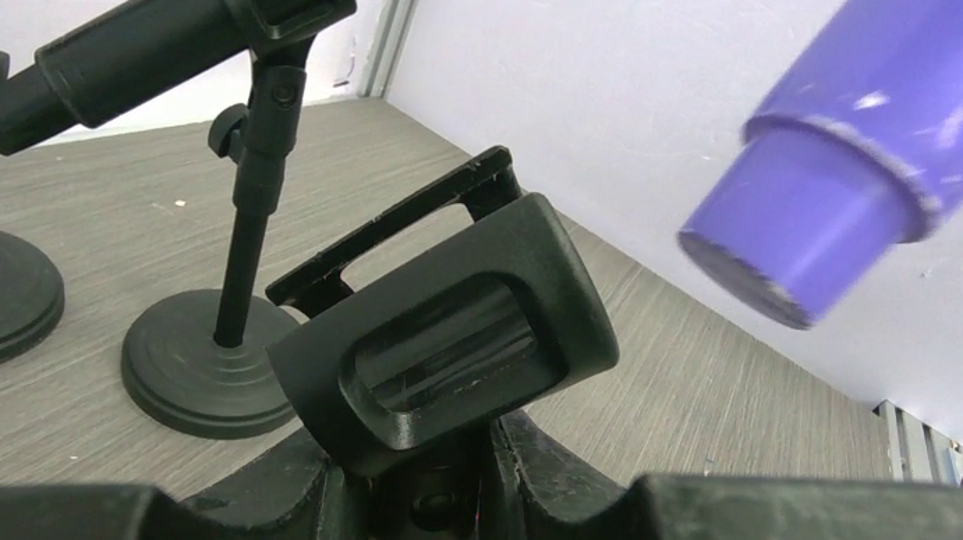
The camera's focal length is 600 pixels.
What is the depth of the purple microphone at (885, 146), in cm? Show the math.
True size ≈ 2.9 cm
Edge pixels: (791, 66), (957, 207)
Apparent size = √((957 - 791)² + (207 - 66)²) = 218 px
Distance = focal length × true size / apparent size = 600 × 2.9 / 218 = 8.0 cm
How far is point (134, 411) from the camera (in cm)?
32.0
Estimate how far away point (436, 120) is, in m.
0.795
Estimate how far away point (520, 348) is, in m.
0.088
